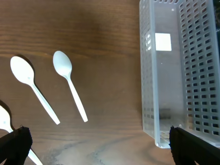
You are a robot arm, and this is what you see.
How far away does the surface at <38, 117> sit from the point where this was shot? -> 30.0 cm.
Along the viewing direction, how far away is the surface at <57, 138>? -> 30.1 cm.
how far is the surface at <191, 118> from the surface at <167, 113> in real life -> 4.8 cm.
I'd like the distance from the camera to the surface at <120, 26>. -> 36.3 cm.
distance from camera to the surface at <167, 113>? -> 35.1 cm.
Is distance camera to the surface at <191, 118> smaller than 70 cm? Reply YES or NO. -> YES.
